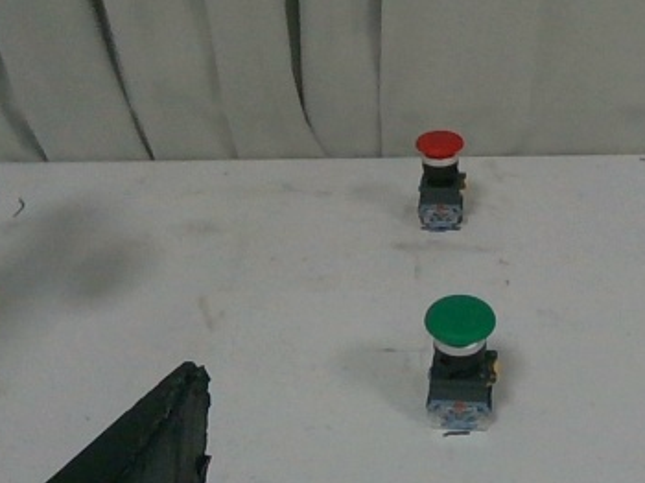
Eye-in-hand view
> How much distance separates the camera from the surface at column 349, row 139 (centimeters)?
70.2 centimeters
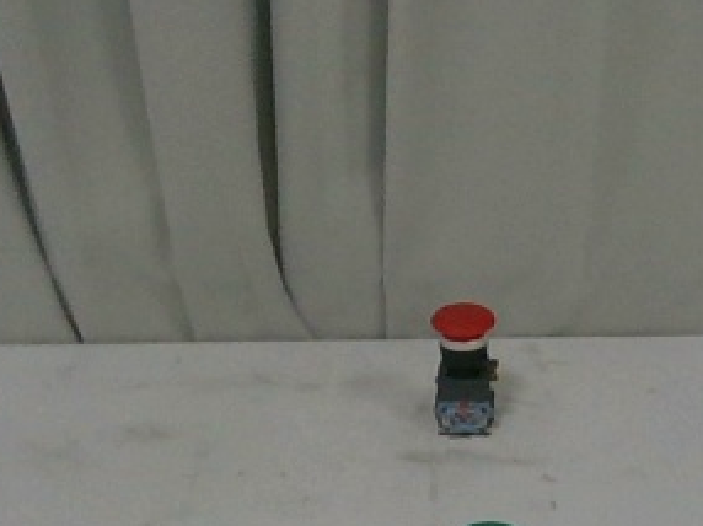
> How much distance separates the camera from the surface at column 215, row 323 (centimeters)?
72.2 centimeters
